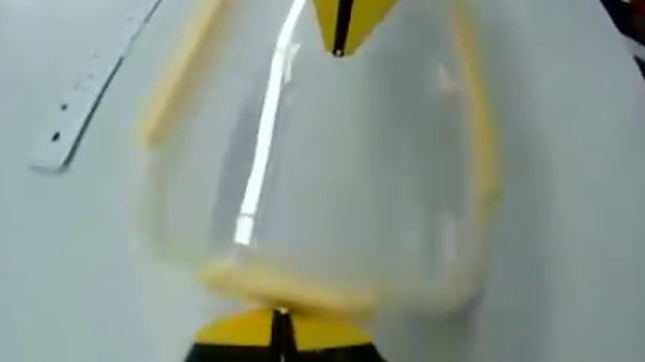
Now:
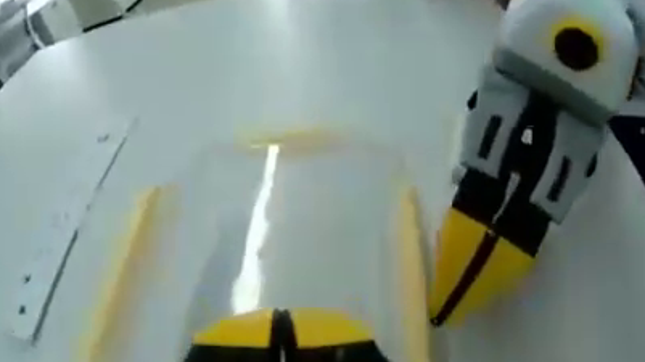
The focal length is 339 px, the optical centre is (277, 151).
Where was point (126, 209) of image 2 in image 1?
[176, 36]
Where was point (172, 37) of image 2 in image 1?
out of view
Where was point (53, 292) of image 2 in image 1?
[93, 114]
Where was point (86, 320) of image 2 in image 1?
[127, 136]
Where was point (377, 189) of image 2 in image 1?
[422, 33]
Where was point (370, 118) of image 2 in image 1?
out of view
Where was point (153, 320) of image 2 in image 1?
[202, 128]
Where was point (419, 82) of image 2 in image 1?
out of view
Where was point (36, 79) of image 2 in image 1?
out of view
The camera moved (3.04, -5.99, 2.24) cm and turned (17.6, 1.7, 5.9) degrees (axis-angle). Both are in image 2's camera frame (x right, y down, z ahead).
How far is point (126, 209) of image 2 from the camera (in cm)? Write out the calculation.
Same point in image 1: (176, 36)
Lens distortion: too large to triangulate
Estimated depth: about 29.7 cm
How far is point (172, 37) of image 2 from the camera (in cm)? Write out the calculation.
Same point in image 1: out of view, so can't triangulate
Estimated depth: about 59.3 cm
